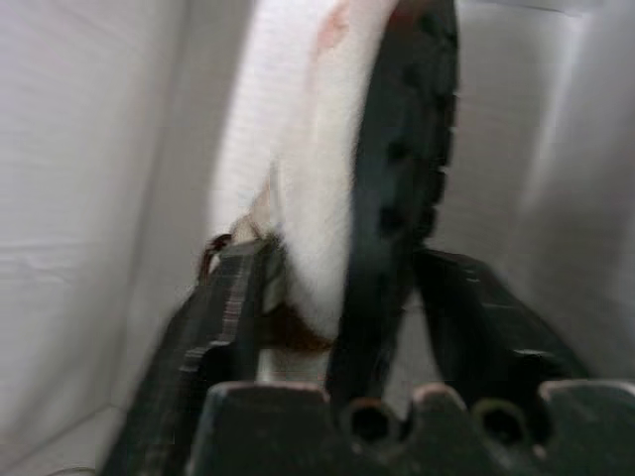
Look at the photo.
Query: Less than 10 centimetres from the camera: is that where the point at (x=331, y=383) is?
Result: yes
Query: Less than 5 centimetres from the camera: is that where the point at (x=454, y=261) is?
Result: no
Query: Less than 5.3 centimetres from the camera: is that where the shoe near (x=307, y=150) is?
Result: no
Query: Less than 3.1 centimetres from the camera: is that where the point at (x=470, y=285) is?
Result: no
Query: Less than 5 centimetres from the camera: is that where the point at (x=175, y=321) is?
Result: no
